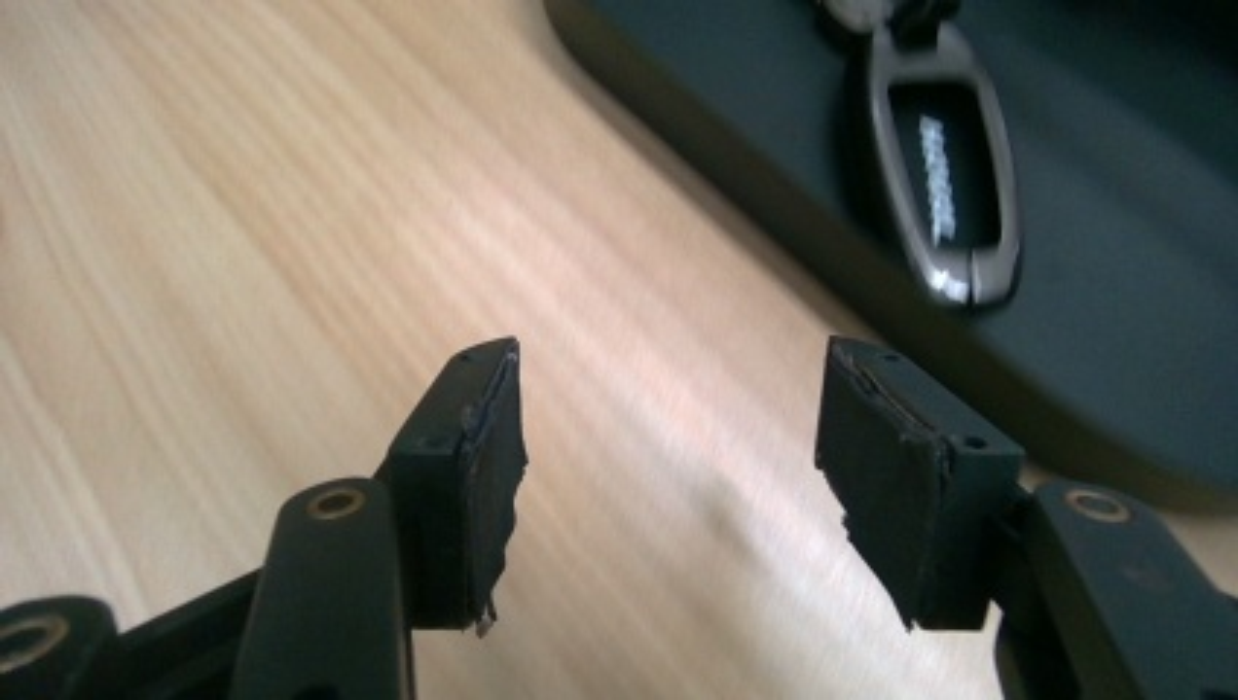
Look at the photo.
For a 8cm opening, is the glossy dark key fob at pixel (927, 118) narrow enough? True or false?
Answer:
true
